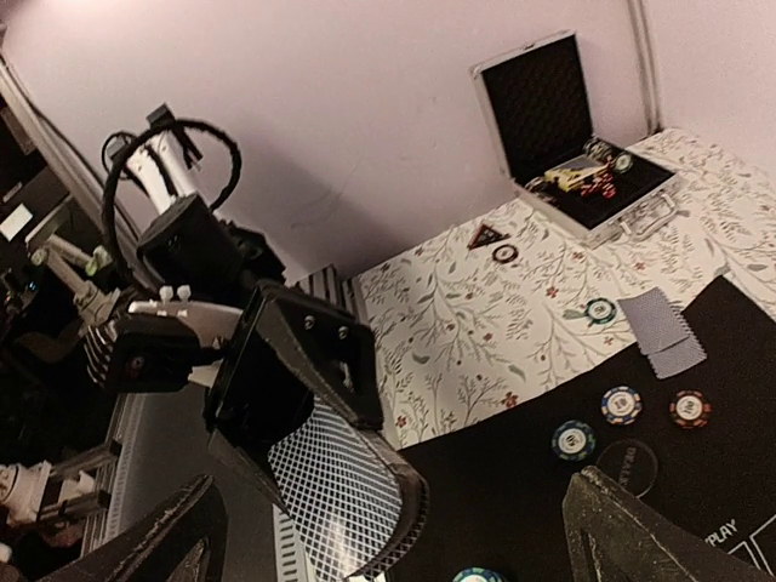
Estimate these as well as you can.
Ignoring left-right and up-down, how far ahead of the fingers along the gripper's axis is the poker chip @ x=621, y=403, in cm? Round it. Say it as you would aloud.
twenty-one centimetres
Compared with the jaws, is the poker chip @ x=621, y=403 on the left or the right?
right
